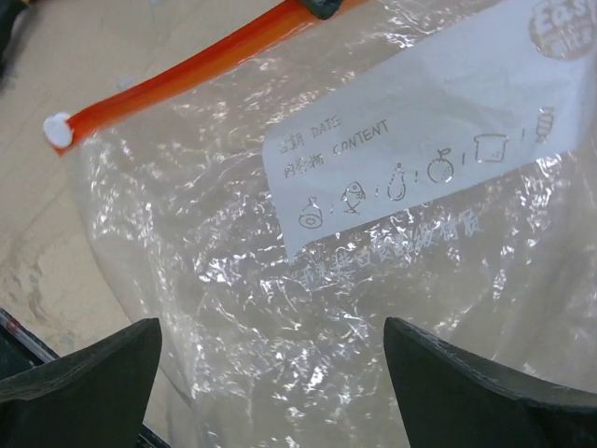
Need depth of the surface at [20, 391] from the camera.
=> Depth: 6.9 cm.
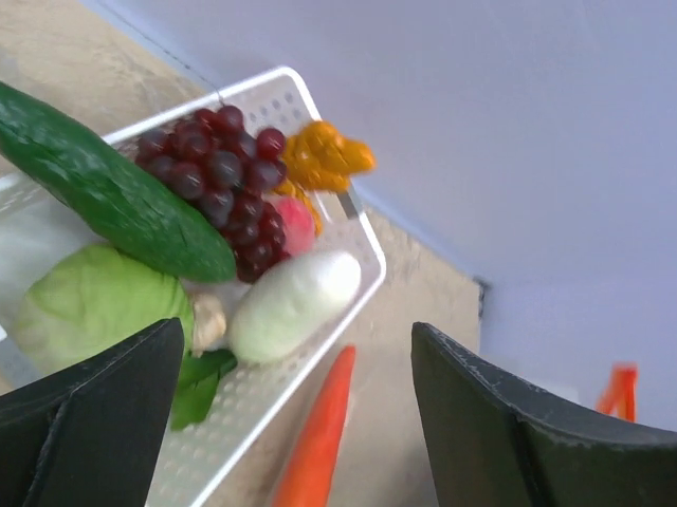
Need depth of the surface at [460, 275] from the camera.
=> Depth: 74.9 cm.
